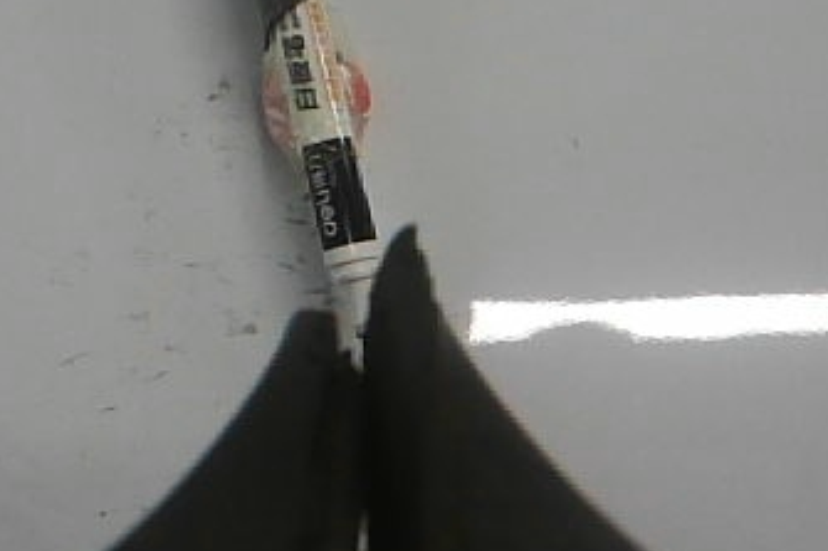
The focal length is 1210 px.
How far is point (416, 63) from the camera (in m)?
0.346
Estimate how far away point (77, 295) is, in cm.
33.4
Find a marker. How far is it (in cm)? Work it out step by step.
Pixel: (312, 85)
Opposite edges: (265, 117), (369, 96)
Apparent span = √((369 - 265)² + (117 - 96)²) = 106 px
Actual span ≈ 2.9 cm
Distance = focal length · actual span / apparent span = 1210 · 2.9 / 106 = 33.1 cm
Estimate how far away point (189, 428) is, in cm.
32.5
